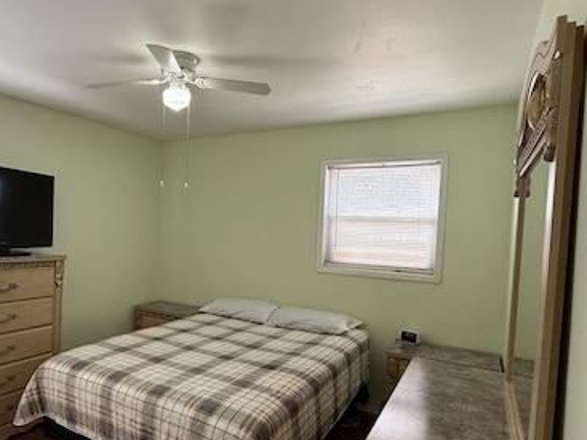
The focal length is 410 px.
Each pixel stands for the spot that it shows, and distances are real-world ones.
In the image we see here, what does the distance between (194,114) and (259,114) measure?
563mm

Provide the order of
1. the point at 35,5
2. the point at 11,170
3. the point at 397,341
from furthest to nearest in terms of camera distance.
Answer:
the point at 397,341 → the point at 11,170 → the point at 35,5

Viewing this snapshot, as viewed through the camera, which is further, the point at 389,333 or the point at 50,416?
the point at 389,333

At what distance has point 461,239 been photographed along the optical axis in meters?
3.37

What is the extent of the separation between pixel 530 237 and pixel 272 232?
2641 millimetres

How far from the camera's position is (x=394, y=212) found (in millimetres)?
3627

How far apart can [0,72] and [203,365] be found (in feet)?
7.60

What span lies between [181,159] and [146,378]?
285cm

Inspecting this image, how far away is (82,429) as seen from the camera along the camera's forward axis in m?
2.06

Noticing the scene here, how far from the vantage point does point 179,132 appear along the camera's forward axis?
13.5 ft

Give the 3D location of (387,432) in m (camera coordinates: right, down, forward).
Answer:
(0.35, 0.83, 1.61)

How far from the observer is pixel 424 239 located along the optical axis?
11.5 ft

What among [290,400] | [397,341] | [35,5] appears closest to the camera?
[35,5]

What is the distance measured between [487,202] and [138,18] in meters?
2.70

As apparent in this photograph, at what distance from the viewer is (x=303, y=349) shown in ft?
9.58

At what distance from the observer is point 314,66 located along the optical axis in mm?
2496

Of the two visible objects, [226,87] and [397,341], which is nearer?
[226,87]

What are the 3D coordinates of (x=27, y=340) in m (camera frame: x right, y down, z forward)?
(-1.91, 0.86, 2.60)

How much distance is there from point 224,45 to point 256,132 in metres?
1.88

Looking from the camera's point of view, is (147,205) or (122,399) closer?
(122,399)

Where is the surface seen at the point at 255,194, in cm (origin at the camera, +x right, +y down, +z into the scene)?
(-42, -24, 405)

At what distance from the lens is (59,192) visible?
3.30m

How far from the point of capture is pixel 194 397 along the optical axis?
1.95 m
